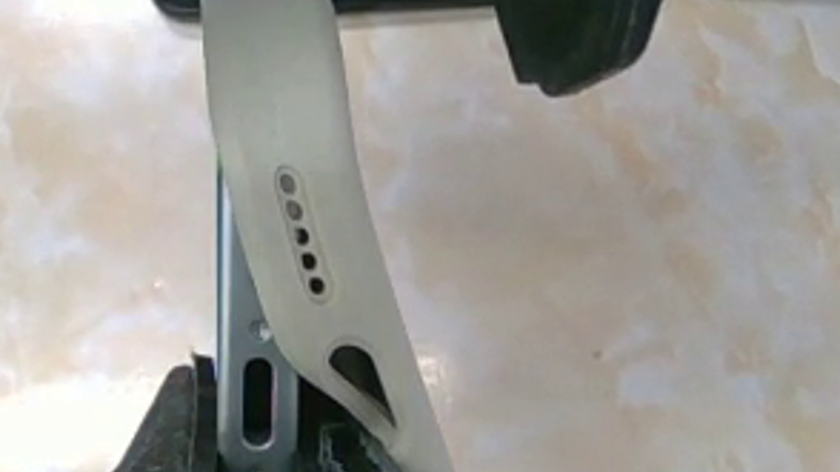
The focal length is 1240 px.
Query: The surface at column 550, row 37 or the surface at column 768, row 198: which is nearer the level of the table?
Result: surface at column 768, row 198
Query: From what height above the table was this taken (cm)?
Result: 34.6
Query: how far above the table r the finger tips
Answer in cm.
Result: 19.8
